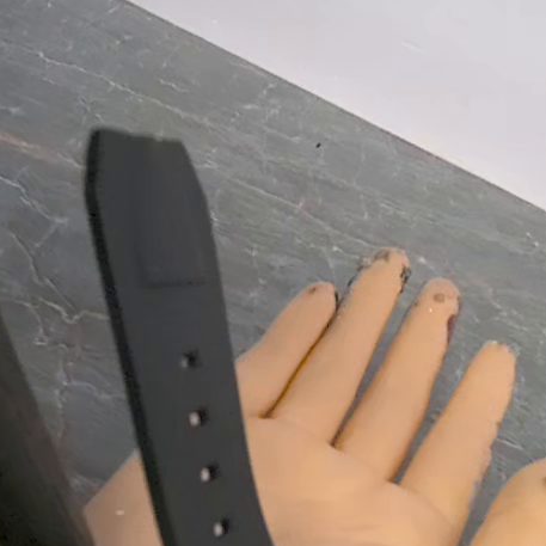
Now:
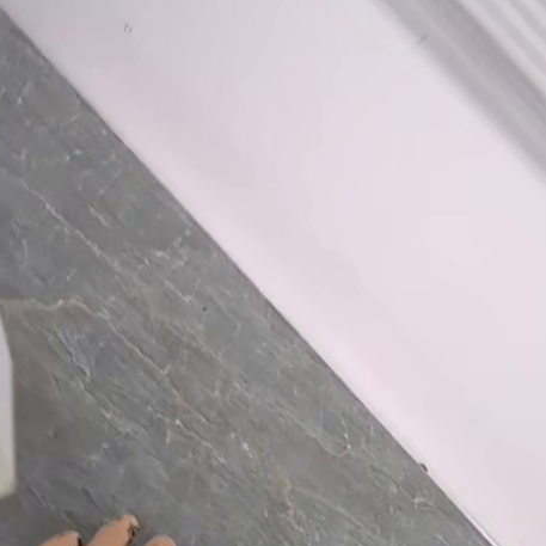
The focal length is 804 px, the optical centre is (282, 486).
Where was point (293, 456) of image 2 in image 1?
[480, 262]
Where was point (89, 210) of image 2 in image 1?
[158, 82]
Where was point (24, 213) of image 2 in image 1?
[90, 92]
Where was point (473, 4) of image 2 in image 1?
out of view
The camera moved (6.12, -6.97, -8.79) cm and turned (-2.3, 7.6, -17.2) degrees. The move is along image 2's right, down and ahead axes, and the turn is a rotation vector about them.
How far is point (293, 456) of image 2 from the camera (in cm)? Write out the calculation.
Same point in image 1: (480, 262)
Lens distortion: small, but non-square pixels can throw off triangulation
Depth by eye ≈ 45.8 cm
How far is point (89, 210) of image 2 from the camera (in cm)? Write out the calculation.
Same point in image 1: (158, 82)
Lens distortion: small, but non-square pixels can throw off triangulation
Depth by eye ≈ 47.2 cm
